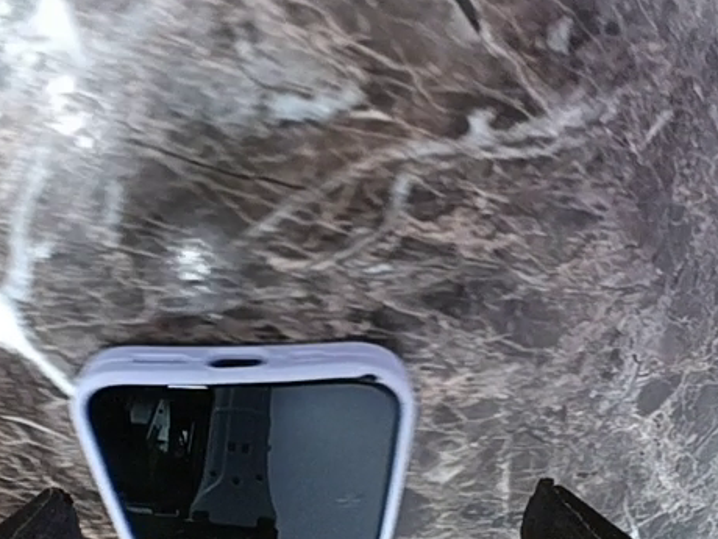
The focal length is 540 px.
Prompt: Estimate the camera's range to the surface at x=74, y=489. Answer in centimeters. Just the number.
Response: 13.3

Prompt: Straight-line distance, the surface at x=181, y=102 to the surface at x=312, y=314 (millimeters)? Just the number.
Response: 50

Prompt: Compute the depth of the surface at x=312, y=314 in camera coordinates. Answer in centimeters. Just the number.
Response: 11.0

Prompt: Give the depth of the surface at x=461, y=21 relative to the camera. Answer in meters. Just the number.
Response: 0.083

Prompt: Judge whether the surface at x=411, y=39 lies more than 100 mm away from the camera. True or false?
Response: false

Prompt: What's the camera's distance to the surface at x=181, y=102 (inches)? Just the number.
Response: 3.3

